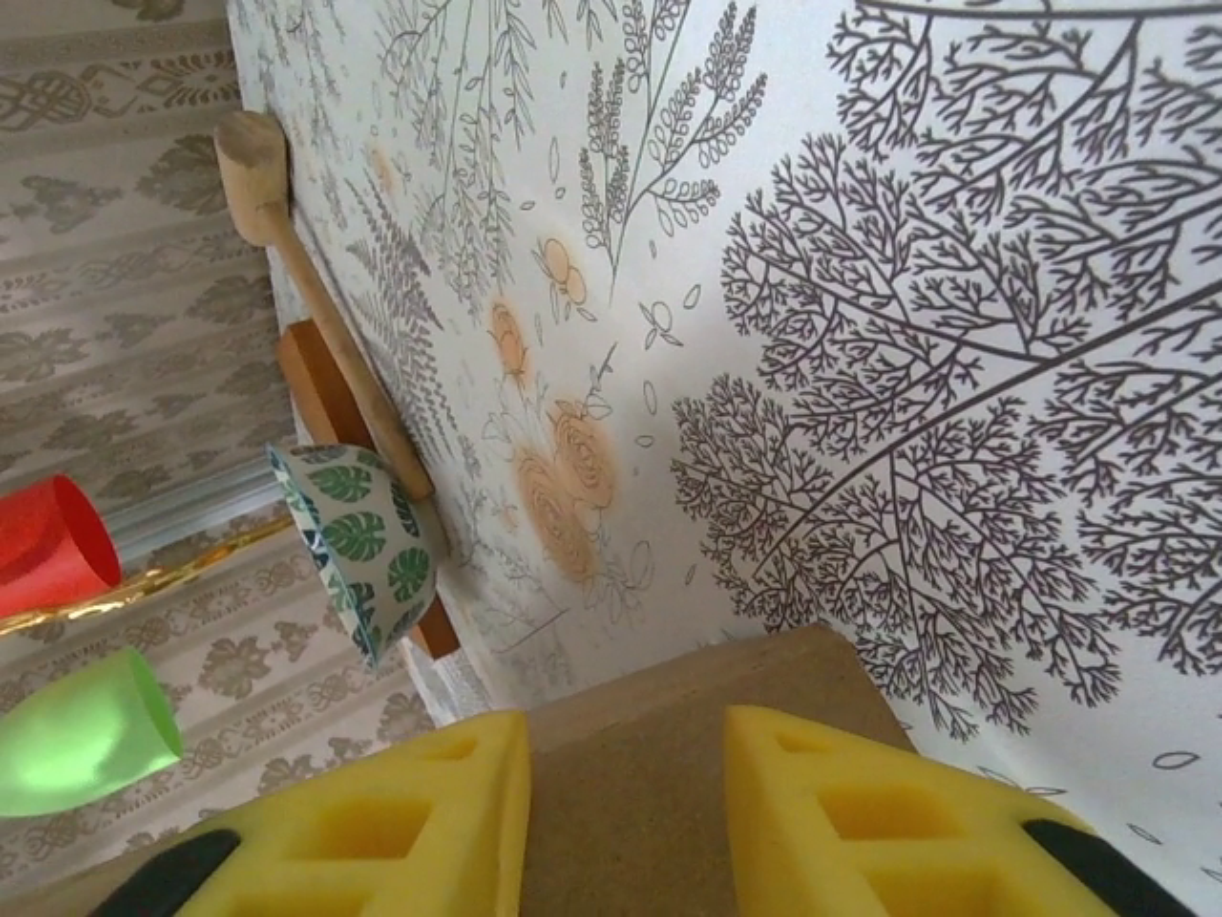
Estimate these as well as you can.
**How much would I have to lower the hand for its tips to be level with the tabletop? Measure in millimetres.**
Around 48mm.

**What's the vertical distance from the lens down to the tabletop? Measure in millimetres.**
Around 76mm.

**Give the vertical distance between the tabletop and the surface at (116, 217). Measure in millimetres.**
Around 73mm.

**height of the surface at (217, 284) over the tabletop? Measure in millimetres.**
Around 32mm.

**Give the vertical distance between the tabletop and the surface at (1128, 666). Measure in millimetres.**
Around 0mm.

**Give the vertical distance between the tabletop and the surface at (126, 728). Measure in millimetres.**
Around 186mm.

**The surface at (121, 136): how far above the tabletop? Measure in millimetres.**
Around 56mm.

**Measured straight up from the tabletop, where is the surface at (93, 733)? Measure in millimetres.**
Around 202mm.

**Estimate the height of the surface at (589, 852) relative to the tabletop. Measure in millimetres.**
Around 56mm.

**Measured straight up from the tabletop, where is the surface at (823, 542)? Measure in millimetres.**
Around 0mm.

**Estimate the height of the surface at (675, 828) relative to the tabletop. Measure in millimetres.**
Around 44mm.

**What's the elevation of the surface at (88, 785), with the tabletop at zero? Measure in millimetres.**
Around 218mm.

